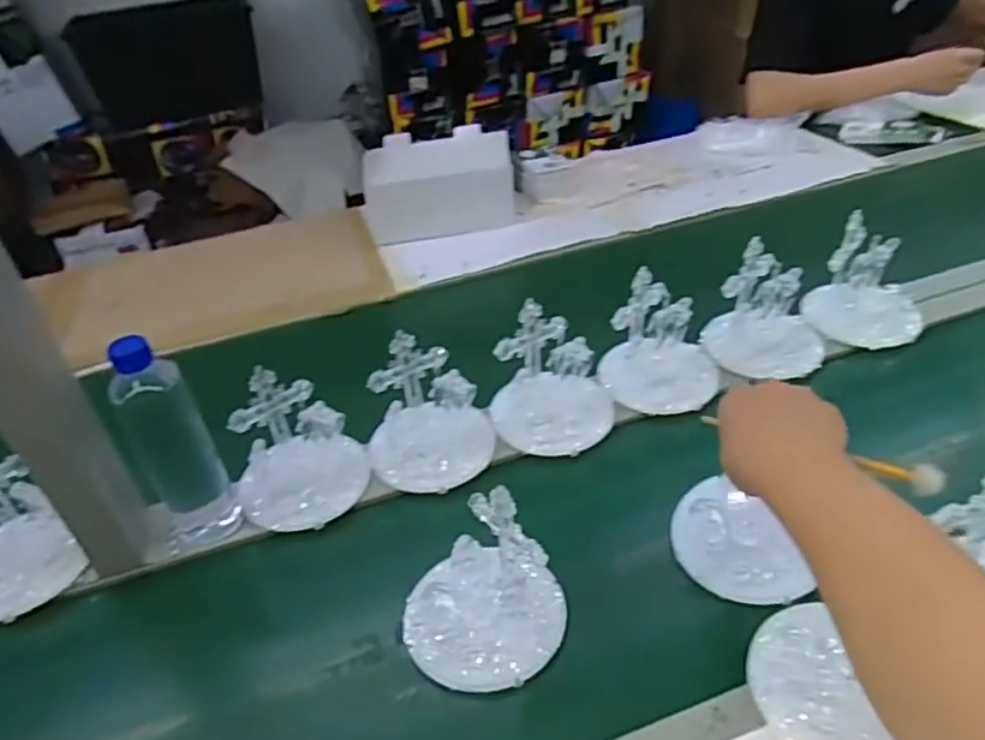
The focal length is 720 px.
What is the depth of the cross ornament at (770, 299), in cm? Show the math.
Endpoints: (757, 235), (757, 379)
Physical size ≈ 16.6 cm
Size in pixels = 379 − 235 = 144 px
Distance from the camera = focal length × physical size ÷ size in pixels = 720 × 16.6 ÷ 144 = 83.0 cm
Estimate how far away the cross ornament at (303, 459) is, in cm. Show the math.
Endpoints: (270, 370), (270, 532)
Physical size ≈ 15.8 cm
Size in pixels = 532 − 370 = 162 px
Distance from the camera = focal length × physical size ÷ size in pixels = 720 × 15.8 ÷ 162 = 70.2 cm
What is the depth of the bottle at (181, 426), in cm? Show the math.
Endpoints: (120, 336), (218, 540)
Physical size ≈ 20.6 cm
Size in pixels = √((218 − 120)² + (540 − 336)²) = 226 px
Distance from the camera = focal length × physical size ÷ size in pixels = 720 × 20.6 ÷ 226 = 65.6 cm
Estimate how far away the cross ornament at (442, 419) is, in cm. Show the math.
Endpoints: (404, 331), (405, 493)
Physical size ≈ 16.3 cm
Size in pixels = √((405 − 404)² + (493 − 331)²) = 162 px
Distance from the camera = focal length × physical size ÷ size in pixels = 720 × 16.3 ÷ 162 = 72.4 cm
